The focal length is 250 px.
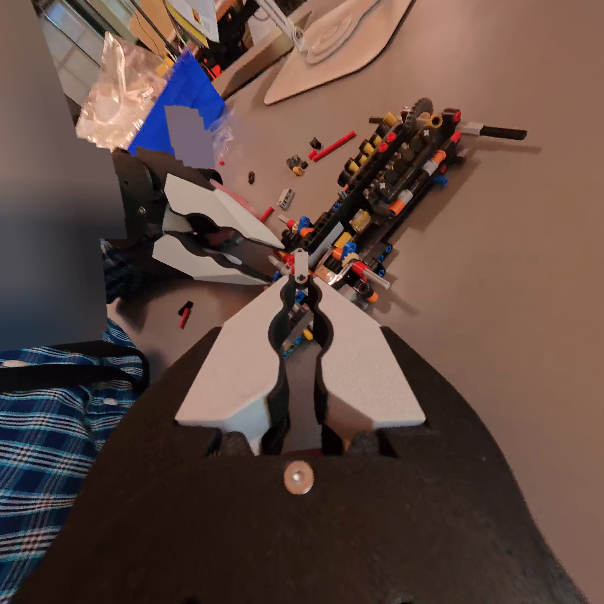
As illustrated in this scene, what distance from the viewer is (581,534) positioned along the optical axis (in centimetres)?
8.7

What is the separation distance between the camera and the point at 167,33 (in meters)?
1.90

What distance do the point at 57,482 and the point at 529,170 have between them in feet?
1.11

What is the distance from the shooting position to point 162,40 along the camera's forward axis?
1.84m

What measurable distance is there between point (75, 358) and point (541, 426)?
0.31 metres

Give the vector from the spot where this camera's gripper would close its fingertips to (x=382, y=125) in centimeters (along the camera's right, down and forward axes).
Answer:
(5.5, -10.7, 2.2)

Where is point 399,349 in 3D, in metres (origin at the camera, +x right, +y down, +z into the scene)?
(0.033, 0.016, 0.085)

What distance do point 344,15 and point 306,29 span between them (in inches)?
5.73

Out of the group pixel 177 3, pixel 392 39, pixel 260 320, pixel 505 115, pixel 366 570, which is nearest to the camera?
pixel 366 570

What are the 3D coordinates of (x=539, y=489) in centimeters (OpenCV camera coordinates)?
(9.0, 7.1, 9.6)

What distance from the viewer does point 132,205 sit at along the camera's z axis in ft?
0.66

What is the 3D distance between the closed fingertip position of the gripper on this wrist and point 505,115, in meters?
0.17

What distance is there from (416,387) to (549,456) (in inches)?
3.01

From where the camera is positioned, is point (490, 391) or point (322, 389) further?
point (490, 391)

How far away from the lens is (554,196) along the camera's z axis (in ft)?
0.43

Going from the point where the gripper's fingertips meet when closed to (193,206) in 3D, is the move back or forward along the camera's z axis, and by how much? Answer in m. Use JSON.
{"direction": "forward", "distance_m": 0.040}

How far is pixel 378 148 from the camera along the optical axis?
169 mm

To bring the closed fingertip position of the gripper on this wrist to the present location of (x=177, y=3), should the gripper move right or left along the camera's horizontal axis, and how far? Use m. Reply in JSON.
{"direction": "left", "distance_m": 0.183}

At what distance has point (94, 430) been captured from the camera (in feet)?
0.63

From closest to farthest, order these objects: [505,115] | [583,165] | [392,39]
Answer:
[583,165], [505,115], [392,39]

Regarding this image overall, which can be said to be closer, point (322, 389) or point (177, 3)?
point (322, 389)

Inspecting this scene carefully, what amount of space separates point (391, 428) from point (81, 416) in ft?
0.77

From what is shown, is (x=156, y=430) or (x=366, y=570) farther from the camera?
(x=156, y=430)

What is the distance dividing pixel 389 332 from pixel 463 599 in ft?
0.21

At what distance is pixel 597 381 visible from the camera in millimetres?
98

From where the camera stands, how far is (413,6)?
27.6 cm

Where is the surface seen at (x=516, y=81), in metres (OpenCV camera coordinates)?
(0.142, -0.146, 0.168)
